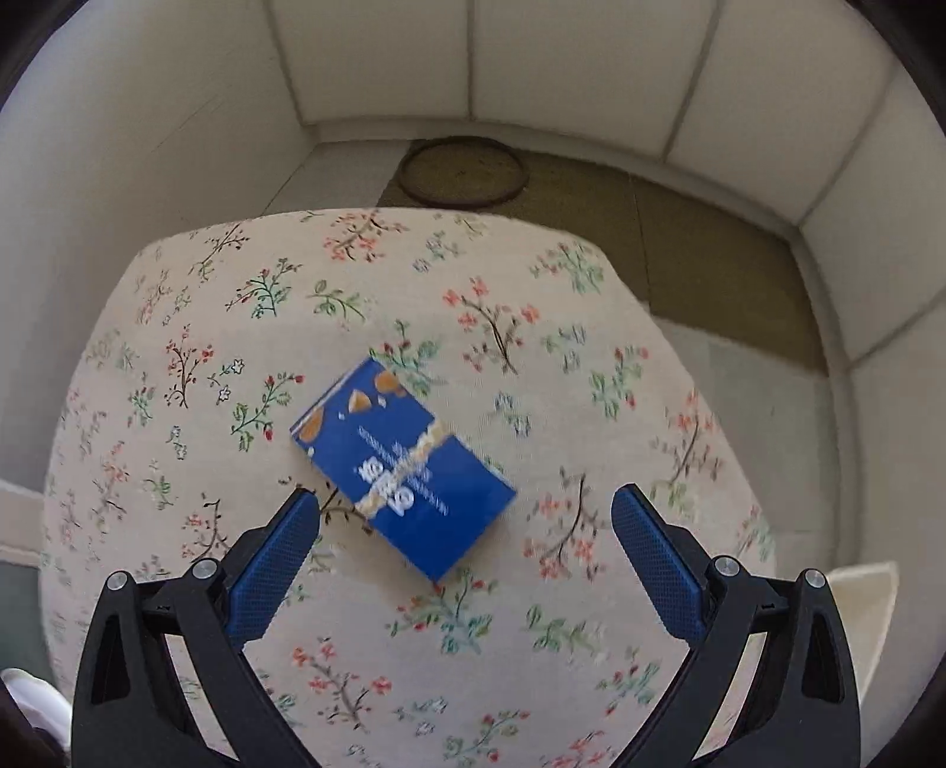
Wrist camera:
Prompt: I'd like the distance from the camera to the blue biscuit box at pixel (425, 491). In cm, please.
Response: I'd say 15.3 cm.

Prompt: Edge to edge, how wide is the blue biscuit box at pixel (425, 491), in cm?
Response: Somewhere near 5.3 cm.

